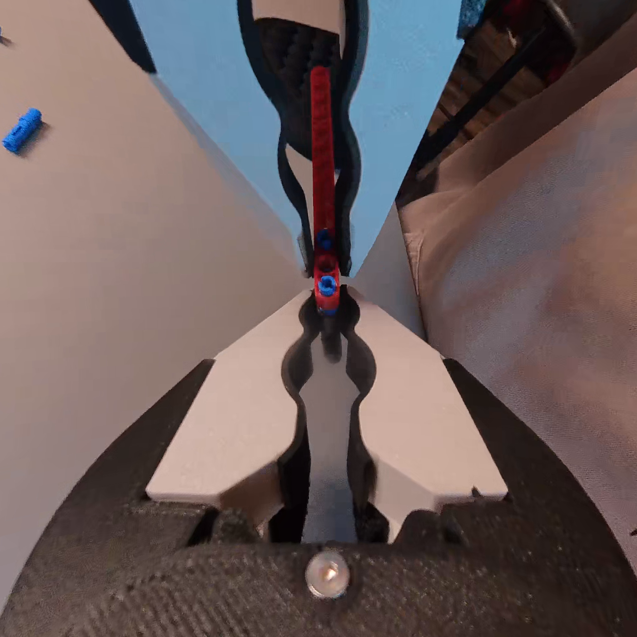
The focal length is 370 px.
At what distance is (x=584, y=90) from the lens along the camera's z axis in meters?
0.230

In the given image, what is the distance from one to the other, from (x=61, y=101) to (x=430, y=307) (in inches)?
9.18

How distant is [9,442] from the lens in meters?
0.124

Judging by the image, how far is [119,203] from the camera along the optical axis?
0.177m

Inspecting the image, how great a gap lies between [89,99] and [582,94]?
0.949ft

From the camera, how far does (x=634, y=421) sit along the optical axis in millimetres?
172

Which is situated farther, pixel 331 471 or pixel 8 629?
pixel 331 471

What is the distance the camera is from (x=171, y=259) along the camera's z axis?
0.180 metres

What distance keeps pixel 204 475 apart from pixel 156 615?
0.075 feet

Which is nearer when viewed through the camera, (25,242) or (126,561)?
(126,561)

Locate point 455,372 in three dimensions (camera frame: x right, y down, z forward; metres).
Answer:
(0.035, 0.014, 0.090)

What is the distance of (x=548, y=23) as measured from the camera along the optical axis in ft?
1.693

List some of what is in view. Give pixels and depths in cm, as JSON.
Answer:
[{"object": "short blue pin", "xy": [22, 130], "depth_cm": 16.2}, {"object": "beam", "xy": [322, 171], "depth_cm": 12.3}, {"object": "pale table", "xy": [59, 266], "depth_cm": 15.3}, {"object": "blue pins", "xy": [325, 285], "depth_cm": 11.5}]

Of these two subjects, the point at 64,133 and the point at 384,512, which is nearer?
the point at 384,512

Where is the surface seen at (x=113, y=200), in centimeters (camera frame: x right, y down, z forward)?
(-9.5, -5.6, 17.6)

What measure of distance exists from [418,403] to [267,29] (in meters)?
0.296

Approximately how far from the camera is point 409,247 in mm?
299

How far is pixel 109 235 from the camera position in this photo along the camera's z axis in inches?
6.66
